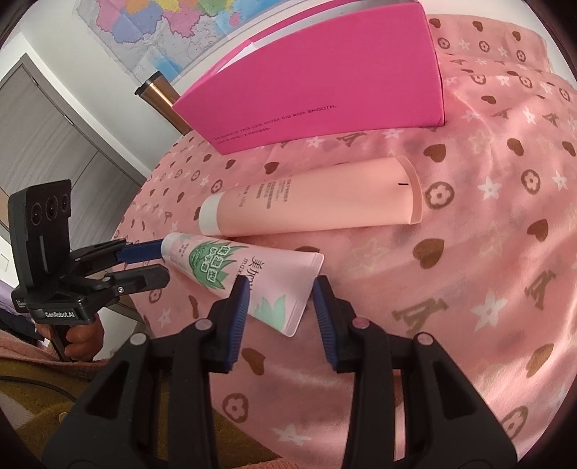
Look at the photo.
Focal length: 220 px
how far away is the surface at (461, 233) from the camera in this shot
0.092 m.

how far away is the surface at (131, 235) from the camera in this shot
0.356 m.

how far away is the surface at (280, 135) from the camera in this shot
0.231 m.

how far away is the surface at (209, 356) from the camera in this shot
0.066 m.

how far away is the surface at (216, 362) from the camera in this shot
0.064 m.

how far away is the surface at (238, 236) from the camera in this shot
0.172 m.

